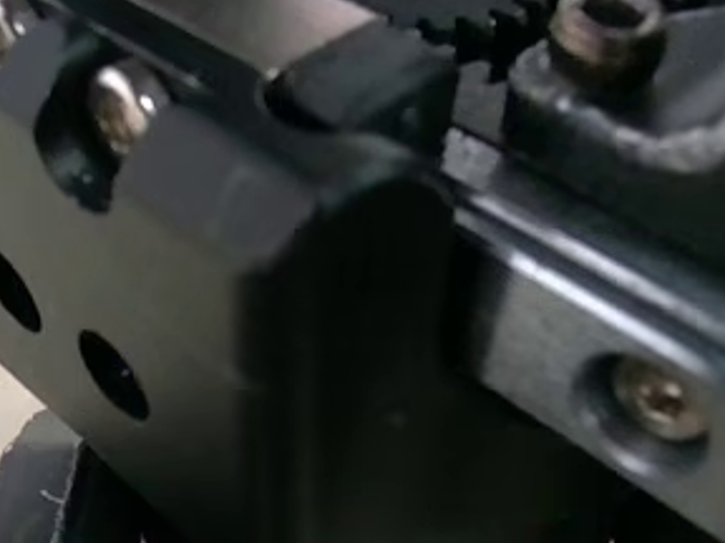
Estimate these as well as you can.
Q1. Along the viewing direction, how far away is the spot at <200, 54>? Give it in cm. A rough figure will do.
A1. 5 cm

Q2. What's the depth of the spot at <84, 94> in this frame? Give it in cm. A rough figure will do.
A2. 6 cm

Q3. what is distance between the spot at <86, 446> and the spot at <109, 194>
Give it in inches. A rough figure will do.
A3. 1 in

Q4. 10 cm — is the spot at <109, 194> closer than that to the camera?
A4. yes

